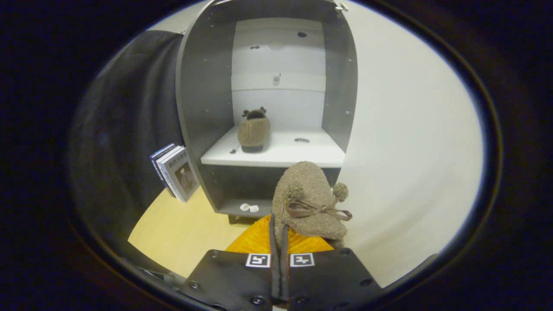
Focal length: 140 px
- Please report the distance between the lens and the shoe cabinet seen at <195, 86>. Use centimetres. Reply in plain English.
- The shoe cabinet seen at <195, 86> lies at roughly 22.3 centimetres from the camera.
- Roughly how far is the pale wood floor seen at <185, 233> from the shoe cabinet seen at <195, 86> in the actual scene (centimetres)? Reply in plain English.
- distance from the pale wood floor seen at <185, 233> to the shoe cabinet seen at <195, 86> is roughly 55.6 centimetres
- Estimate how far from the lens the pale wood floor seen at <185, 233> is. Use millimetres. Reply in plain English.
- The distance between the lens and the pale wood floor seen at <185, 233> is 383 millimetres.
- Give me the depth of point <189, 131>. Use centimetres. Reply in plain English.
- Along the camera's viewing axis, point <189, 131> is 24.0 centimetres out.
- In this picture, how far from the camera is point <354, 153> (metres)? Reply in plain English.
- Seen from the camera, point <354, 153> lies at a depth of 0.254 metres.
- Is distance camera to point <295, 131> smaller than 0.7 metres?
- Yes.
